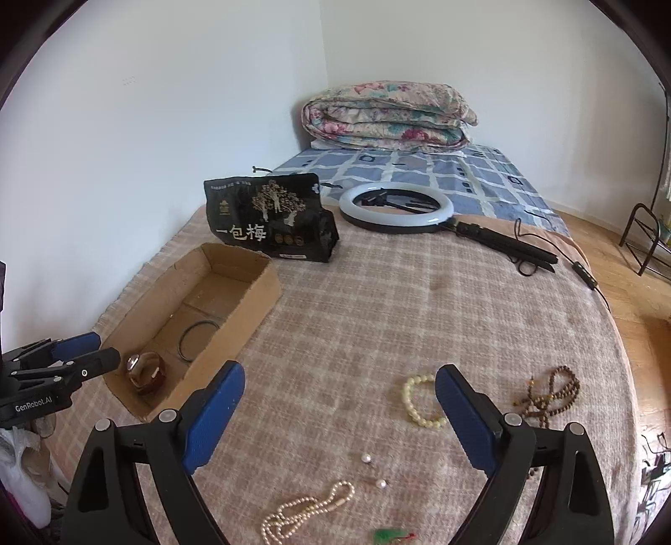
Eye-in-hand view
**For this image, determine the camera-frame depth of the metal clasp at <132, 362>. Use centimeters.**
~25.1 cm

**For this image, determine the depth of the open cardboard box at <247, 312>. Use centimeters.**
~28.8 cm

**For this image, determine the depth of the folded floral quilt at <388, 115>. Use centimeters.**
~86.3 cm

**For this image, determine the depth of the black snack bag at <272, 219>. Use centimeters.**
~39.1 cm

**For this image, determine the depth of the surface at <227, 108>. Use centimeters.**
~58.9 cm

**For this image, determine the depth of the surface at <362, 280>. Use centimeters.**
~37.3 cm

